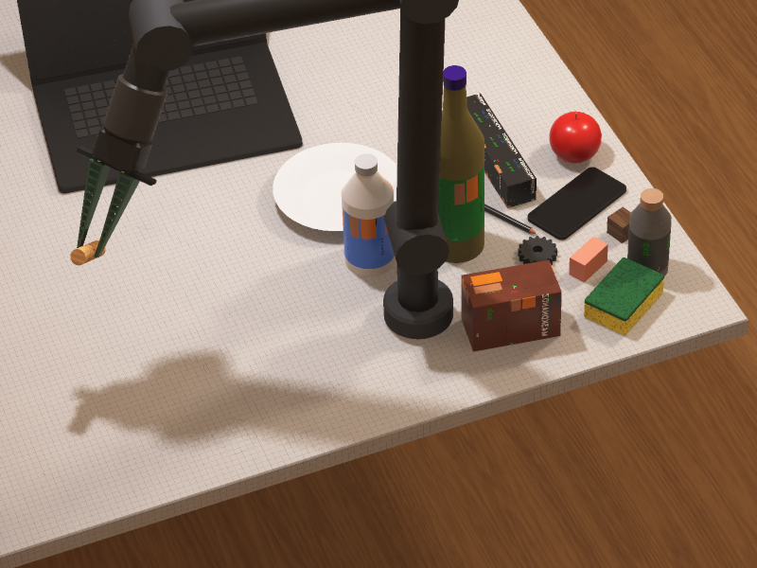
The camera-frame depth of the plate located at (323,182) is 3.60 metres.
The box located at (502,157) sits 3.57 metres from the camera.
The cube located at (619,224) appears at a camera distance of 3.49 metres.
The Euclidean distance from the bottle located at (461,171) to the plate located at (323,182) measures 0.30 metres.
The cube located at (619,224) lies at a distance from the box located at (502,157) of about 0.20 metres.
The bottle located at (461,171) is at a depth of 3.37 metres.
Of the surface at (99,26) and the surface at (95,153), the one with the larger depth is the surface at (99,26).
